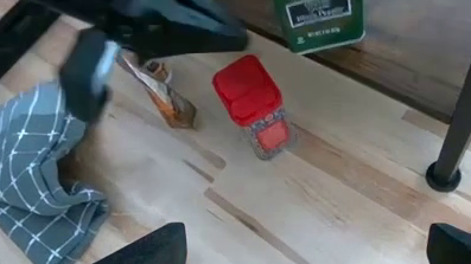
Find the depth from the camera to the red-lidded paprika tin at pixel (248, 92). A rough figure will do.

33 centimeters

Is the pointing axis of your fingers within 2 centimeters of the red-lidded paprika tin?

No

